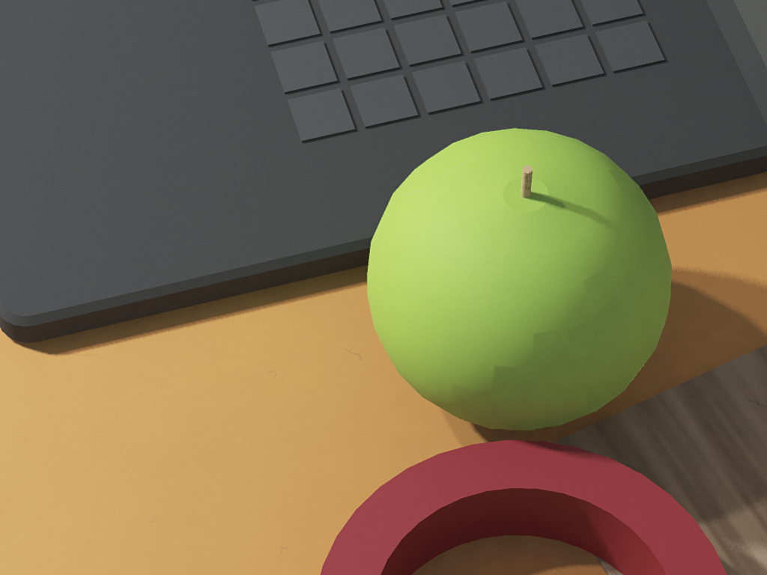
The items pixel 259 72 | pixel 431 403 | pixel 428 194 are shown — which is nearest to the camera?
pixel 428 194

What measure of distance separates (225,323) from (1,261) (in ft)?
0.21

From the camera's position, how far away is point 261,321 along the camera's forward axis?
2.330 ft

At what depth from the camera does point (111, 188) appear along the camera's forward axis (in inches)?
28.43

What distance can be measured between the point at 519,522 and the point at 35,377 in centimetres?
14.1

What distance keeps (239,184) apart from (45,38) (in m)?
0.08

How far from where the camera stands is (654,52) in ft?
2.46

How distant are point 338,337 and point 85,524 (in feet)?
0.29

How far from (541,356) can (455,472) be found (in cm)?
4.0

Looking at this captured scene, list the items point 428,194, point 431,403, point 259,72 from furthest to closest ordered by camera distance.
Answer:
1. point 259,72
2. point 431,403
3. point 428,194

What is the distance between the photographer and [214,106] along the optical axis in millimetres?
740

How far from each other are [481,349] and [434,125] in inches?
4.60

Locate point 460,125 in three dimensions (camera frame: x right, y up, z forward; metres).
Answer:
(0.022, 0.047, 0.736)

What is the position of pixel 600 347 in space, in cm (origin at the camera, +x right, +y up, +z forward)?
(5.5, -1.5, 64.1)

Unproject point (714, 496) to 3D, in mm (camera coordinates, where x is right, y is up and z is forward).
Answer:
(88, -56, 676)

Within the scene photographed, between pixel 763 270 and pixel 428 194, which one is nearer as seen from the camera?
pixel 428 194

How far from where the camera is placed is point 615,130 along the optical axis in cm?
73.5

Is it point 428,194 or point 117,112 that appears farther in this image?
point 117,112

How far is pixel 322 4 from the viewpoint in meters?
0.76

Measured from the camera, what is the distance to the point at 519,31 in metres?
0.76

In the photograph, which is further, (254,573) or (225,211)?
(225,211)

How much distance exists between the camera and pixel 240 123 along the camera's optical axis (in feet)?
2.42

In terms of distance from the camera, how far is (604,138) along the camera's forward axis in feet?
2.41
